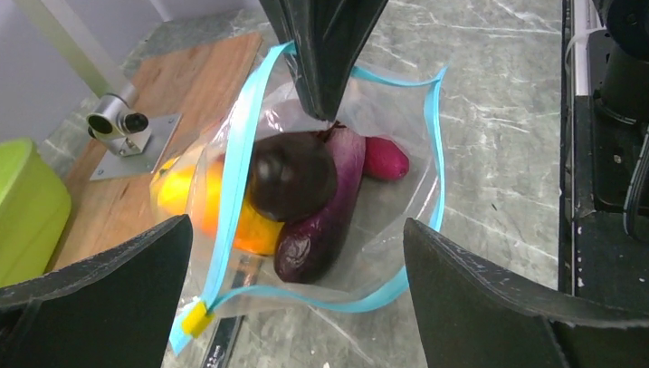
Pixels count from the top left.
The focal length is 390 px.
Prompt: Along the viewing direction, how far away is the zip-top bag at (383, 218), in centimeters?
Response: 32.4 cm

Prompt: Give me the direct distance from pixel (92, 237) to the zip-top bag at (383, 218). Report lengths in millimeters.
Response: 303 mm

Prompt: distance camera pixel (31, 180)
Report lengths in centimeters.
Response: 37.1 cm

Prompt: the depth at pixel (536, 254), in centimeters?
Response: 26.9 cm

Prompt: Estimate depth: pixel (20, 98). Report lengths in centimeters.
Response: 57.6 cm

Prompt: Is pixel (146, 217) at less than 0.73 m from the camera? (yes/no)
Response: Yes

